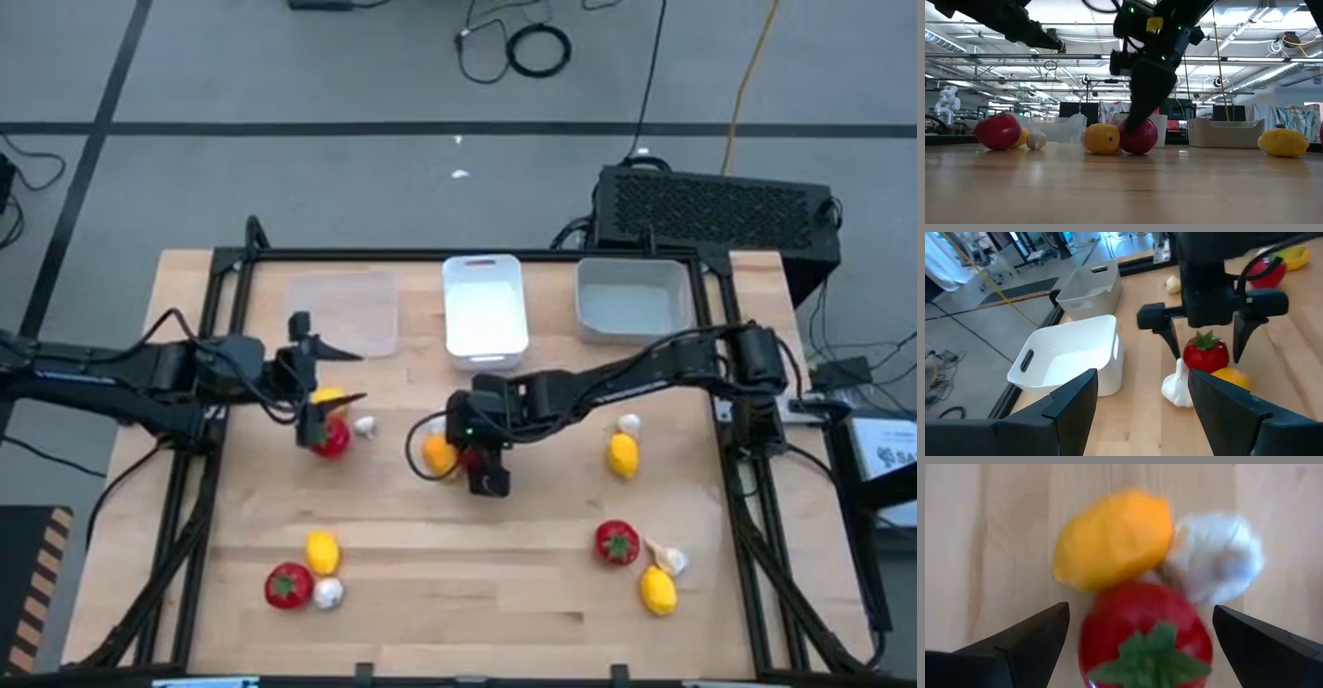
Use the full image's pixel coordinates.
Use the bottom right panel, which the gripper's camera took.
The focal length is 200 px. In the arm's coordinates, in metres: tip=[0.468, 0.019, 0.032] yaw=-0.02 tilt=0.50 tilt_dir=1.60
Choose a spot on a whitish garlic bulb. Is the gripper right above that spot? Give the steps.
Whitish garlic bulb: at (1214, 557)
Where the gripper would land: (1145, 611)
Error right in the image ≈ 0.034 m
Error up in the image ≈ 0.027 m
Image right, in the arm's axes = (cos(yaw), sin(yaw)) = (cos(-0.02), sin(-0.02)) = (1.000, -0.020)
Image up, in the arm's axes = (-sin(yaw), cos(yaw)) = (0.020, 1.000)
Move = error right × image right + error up × image up = 0.034 × (1.000, -0.020) + 0.027 × (0.020, 1.000) = (0.035, 0.026) m
Target = tip + move = (0.468, 0.019) + (0.035, 0.026) = (0.503, 0.045) m
Distance to move = √(0.035² + 0.026²) = 0.044 m
Lined up (within 0.02 m)? 0.044 ≥ 0.02, so no
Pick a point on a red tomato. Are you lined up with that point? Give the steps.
Red tomato: at (1146, 638)
Where the gripper would land: (1145, 611)
Error right in the image ≈ -0.002 m
Error up in the image ≈ -0.010 m
Image right, in the arm's axes = (cos(yaw), sin(yaw)) = (cos(-0.02), sin(-0.02)) = (1.000, -0.020)
Image up, in the arm's axes = (-sin(yaw), cos(yaw)) = (0.020, 1.000)
Move = error right × image right + error up × image up = -0.002 × (1.000, -0.020) + (-0.010) × (0.020, 1.000) = (-0.002, -0.010) m
Target = tip + move = (0.468, 0.019) + (-0.002, -0.010) = (0.466, 0.009) m
Distance to move = √((-0.002)² + (-0.010)²) = 0.010 m
Lined up (within 0.02 m)? 0.010 < 0.02, so yes
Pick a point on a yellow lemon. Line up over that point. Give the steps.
Yellow lemon: at (1112, 538)
Where the gripper would land: (1145, 611)
Error right in the image ≈ -0.017 m
Error up in the image ≈ 0.035 m
Image right, in the arm's axes = (cos(yaw), sin(yaw)) = (cos(-0.02), sin(-0.02)) = (1.000, -0.020)
Image up, in the arm's axes = (-sin(yaw), cos(yaw)) = (0.020, 1.000)
Move = error right × image right + error up × image up = -0.017 × (1.000, -0.020) + 0.035 × (0.020, 1.000) = (-0.016, 0.035) m
Target = tip + move = (0.468, 0.019) + (-0.016, 0.035) = (0.452, 0.054) m
Distance to move = √((-0.016)² + 0.035²) = 0.038 m
Lined up before moving (within 0.02 m)? 0.038 ≥ 0.02, so no
